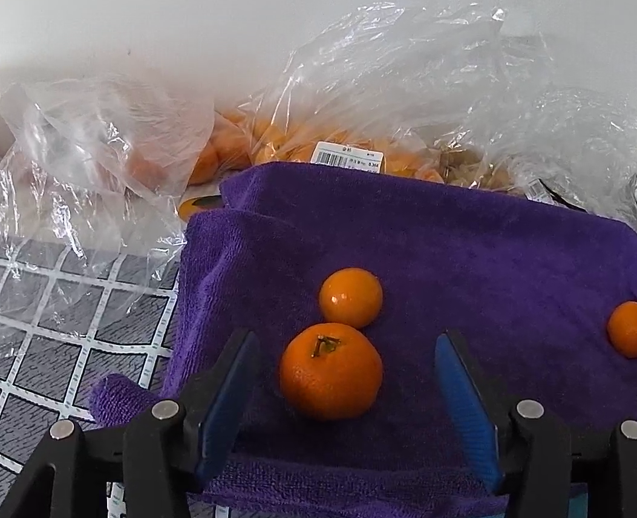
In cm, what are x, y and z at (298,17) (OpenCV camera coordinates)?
(-2.4, -23.5, 30.8)

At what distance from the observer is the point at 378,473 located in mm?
106

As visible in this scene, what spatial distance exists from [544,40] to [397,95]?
19.6cm

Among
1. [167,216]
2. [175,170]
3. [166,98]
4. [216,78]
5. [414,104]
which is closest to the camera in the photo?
[167,216]

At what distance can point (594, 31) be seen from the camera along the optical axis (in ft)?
0.94

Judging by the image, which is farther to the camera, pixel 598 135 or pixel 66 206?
pixel 598 135

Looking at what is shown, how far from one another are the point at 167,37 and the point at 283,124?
17.2cm

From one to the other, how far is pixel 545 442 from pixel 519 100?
35.4 centimetres

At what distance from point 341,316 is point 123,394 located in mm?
107

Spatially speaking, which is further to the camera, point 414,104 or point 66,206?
point 414,104

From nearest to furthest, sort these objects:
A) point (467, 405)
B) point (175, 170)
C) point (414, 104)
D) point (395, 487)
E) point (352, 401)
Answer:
point (467, 405) < point (395, 487) < point (352, 401) < point (175, 170) < point (414, 104)

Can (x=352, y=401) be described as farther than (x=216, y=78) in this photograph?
No

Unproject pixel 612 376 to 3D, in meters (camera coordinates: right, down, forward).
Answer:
(0.181, 0.077, 0.170)

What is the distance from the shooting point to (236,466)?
10.3cm

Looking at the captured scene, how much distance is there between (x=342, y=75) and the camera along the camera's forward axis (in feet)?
0.99

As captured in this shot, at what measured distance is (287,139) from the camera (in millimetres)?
303

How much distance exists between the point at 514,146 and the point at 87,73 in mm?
467

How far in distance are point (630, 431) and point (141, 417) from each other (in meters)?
0.11

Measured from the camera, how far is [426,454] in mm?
140

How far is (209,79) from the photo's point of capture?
34.3 centimetres

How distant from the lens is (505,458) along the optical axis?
6.0cm

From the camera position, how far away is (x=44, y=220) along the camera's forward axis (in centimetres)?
19.9

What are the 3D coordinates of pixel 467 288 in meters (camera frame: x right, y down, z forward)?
(0.095, 0.020, 0.224)
